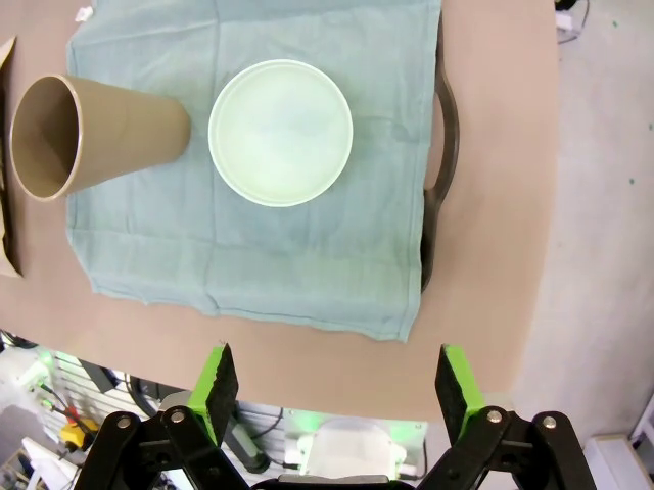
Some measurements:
Is pixel (323, 155) nearer to the camera than pixel (274, 328), or the other way round?
Answer: Pixel (323, 155)
Is pixel (544, 67) nearer to the camera than pixel (21, 202), or the other way round?
Answer: Pixel (544, 67)
Report the depth value at pixel (441, 285). (in cm) Roughly is fine.
Answer: 34 cm
distance pixel (441, 285) and pixel (491, 178)
(in cm) Roughly is fine.
Answer: 11 cm
